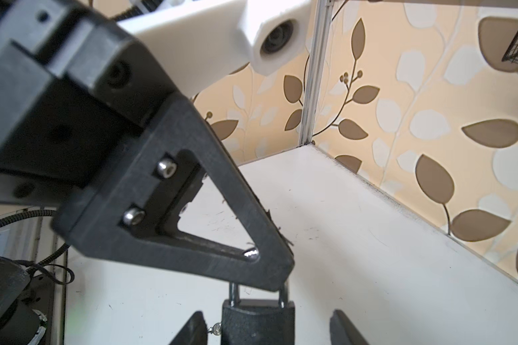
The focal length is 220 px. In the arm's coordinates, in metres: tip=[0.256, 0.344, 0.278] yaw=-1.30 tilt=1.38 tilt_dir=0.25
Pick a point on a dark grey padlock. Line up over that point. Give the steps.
Dark grey padlock: pixel (257, 322)
Spot straight below the gripper: (266, 323)
Error right in the image ≈ -0.003 m
Error up in the image ≈ -0.001 m
Image right, in the arm's axes = (cos(yaw), sin(yaw)) = (cos(-1.30), sin(-1.30)) = (0.267, -0.964)
Image up, in the arm's axes = (-sin(yaw), cos(yaw)) = (0.964, 0.267)
Move = error right × image right + error up × image up = -0.003 × (0.267, -0.964) + (-0.001) × (0.964, 0.267) = (-0.002, 0.003) m
Target = tip + move = (0.256, 0.344) + (-0.002, 0.003) = (0.254, 0.347) m
Length of the move = √((-0.002)² + 0.003²) = 0.004 m
Lined up to begin with (within 0.02 m)? 0.004 < 0.02, so yes
